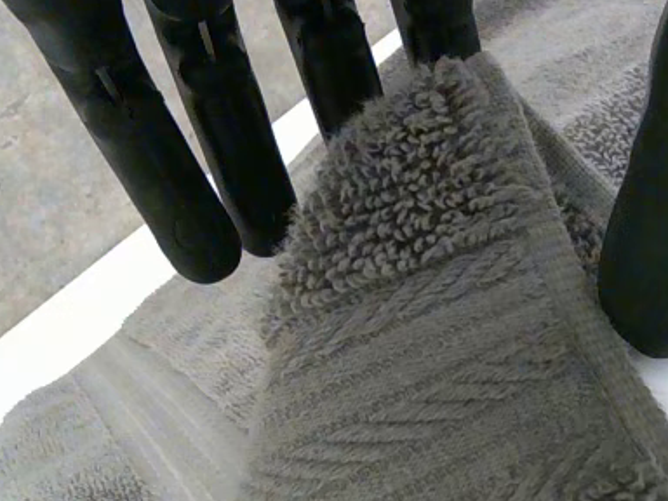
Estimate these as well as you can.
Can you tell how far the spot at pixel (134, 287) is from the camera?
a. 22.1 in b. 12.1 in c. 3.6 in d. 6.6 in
a
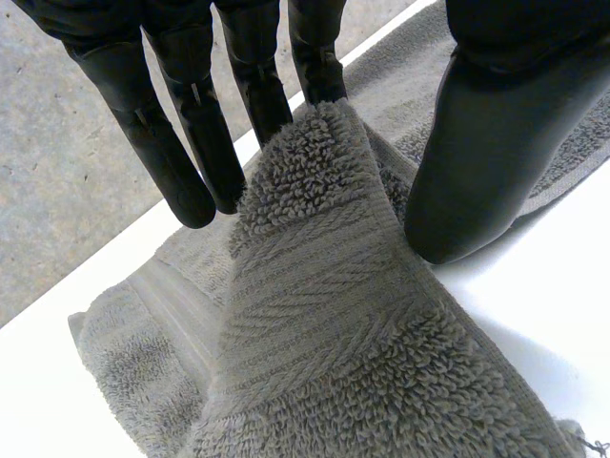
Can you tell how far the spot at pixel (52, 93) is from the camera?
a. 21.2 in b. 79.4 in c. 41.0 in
a
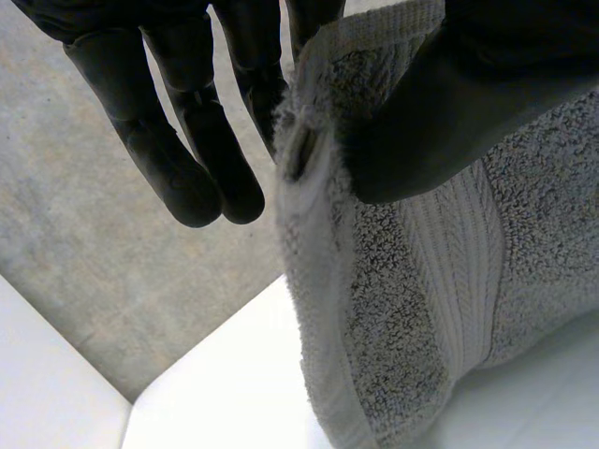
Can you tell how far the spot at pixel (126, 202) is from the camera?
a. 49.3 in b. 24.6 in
b
